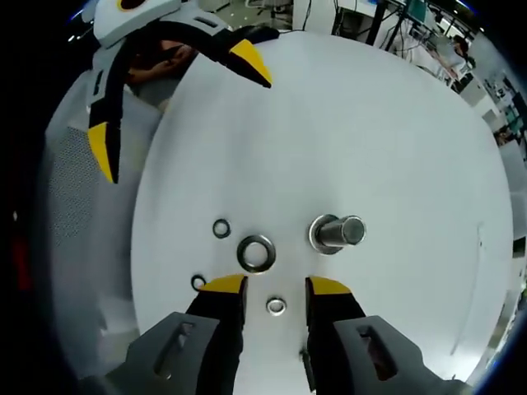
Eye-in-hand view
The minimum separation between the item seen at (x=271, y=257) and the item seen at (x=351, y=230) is 38 mm.
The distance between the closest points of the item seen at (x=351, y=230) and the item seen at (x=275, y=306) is 63 mm.
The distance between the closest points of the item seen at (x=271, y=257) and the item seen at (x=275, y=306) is 26 mm.
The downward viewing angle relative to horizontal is 75°.
